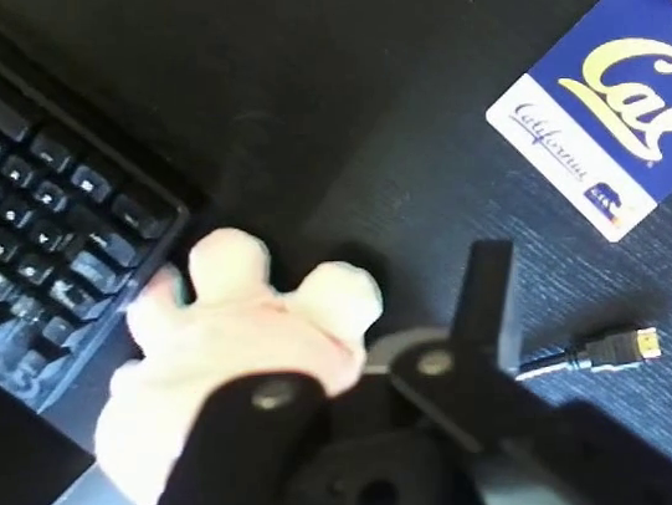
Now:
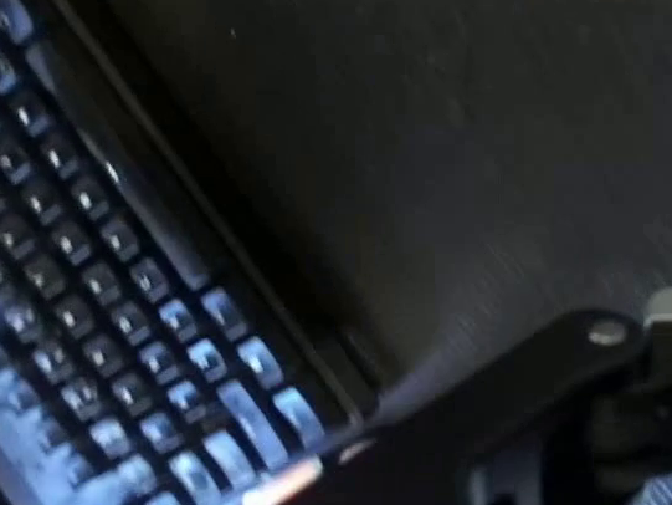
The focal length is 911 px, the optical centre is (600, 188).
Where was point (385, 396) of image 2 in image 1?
[210, 198]
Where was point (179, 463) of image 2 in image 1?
[55, 288]
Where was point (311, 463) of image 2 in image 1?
[168, 268]
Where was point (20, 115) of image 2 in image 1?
out of view
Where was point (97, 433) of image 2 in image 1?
out of view
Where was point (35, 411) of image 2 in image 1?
out of view
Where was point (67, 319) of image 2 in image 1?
out of view
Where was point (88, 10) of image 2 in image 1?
out of view
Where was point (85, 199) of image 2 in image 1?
out of view
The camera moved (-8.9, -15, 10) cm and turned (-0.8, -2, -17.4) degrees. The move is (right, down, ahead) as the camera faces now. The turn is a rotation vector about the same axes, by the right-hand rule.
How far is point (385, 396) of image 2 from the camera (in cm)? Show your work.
Same point in image 1: (210, 198)
Lens distortion: small
Without the rotation = (210, 198) rotated by (0.8, 2, 17.4) degrees = (263, 75)
Parallax in y = 75 - 396 = -321 px
Pixels from centre = 75 - 188 = -113 px
Depth = (focal length * move down - pixels from centre * move ahead) / parallax = (911 * (-15) - (-113) * 10) / (-321) = (-13665 - (-1130)) / (-321) = -12535 / (-321) = 39.0 cm
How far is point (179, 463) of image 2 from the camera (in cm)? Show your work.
Same point in image 1: (55, 288)
Lens distortion: small
Without the rotation = (55, 288) rotated by (0.8, 2, 17.4) degrees = (94, 114)
Parallax in y = 114 - 463 = -349 px
Pixels from centre = 114 - 188 = -74 px
Depth = (focal length * move down - pixels from centre * move ahead) / parallax = (911 * (-15) - (-74) * 10) / (-349) = (-13665 - (-740)) / (-349) = -12925 / (-349) = 37.0 cm
